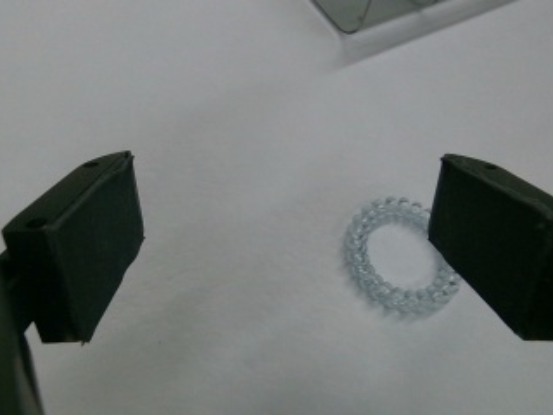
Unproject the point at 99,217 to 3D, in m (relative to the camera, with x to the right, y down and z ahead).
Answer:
(-0.039, 0.002, 0.081)

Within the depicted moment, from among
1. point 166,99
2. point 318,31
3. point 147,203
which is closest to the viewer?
point 147,203

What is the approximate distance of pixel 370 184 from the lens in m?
0.181

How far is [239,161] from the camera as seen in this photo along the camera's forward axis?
178 mm

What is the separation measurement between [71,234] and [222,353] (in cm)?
8.8

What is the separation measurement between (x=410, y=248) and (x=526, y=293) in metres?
0.094

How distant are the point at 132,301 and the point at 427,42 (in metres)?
0.220

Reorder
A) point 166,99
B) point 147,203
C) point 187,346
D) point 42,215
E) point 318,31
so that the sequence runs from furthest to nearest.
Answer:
point 318,31
point 166,99
point 147,203
point 187,346
point 42,215

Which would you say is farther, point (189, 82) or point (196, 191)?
point (189, 82)

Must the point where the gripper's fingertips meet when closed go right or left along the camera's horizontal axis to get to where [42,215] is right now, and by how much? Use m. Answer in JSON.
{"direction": "left", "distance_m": 0.045}

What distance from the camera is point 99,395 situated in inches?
5.08

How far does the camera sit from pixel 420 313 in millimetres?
157

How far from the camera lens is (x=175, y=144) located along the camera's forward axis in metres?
0.178

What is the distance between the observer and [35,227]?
0.068 metres

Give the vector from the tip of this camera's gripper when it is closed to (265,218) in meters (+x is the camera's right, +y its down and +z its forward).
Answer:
(-0.006, 0.010, 0.059)

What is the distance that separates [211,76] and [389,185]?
0.108m

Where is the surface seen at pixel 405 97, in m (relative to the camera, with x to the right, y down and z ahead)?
(0.071, -0.061, 0.209)

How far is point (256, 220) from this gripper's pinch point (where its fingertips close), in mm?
60

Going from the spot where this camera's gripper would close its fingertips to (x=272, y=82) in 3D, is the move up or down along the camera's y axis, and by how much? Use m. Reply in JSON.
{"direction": "up", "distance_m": 0.063}

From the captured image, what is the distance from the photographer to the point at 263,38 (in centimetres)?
21.6

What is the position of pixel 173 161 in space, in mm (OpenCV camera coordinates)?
(-48, -21, 174)

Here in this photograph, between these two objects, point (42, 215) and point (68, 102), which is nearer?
point (42, 215)

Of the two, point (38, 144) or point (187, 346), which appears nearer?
point (187, 346)

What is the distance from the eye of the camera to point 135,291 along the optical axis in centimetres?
14.6

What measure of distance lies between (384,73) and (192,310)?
165mm

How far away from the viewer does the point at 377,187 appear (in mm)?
181

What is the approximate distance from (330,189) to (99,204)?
4.59 inches
